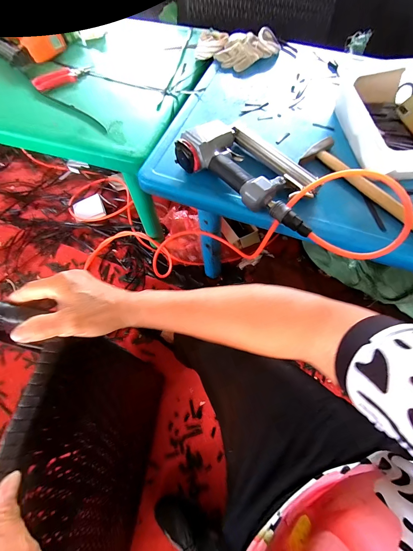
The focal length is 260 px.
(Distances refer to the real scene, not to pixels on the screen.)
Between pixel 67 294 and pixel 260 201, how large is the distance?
321mm

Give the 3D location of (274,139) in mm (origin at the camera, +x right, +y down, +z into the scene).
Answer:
(146, -291, 555)

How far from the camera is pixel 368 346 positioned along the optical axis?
19.9 cm

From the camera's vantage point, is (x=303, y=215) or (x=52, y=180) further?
(x=52, y=180)

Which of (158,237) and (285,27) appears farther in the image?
(285,27)

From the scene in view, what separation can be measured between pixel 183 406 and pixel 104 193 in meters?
0.943

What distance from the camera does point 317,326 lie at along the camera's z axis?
23.1 cm

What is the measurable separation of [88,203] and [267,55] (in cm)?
84.1

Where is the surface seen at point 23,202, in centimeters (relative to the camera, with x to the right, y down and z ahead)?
(-82.9, -32.9, 117.3)

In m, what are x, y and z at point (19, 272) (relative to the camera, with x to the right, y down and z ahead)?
(-0.711, -0.010, 0.988)

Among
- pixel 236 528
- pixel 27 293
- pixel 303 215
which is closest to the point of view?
pixel 27 293

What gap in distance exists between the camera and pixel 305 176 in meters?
0.464

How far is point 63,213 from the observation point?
1.111 meters

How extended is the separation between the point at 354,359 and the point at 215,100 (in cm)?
64.1

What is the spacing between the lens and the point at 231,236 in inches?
37.55

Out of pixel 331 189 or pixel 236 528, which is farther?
pixel 331 189

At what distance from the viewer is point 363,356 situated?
19.8cm

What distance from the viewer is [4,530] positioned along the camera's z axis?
17.4 cm

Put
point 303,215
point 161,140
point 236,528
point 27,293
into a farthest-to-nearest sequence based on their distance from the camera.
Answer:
point 161,140 → point 303,215 → point 236,528 → point 27,293

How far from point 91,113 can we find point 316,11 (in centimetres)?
124.2

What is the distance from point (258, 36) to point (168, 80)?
26.4 centimetres

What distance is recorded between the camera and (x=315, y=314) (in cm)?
23.2

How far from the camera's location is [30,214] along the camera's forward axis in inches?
44.14
